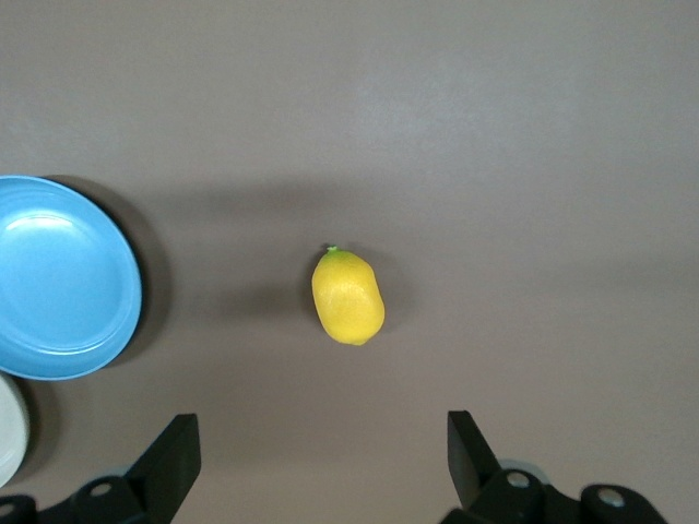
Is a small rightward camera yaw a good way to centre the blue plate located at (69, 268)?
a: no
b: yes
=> a
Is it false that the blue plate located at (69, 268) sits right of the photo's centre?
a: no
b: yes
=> b
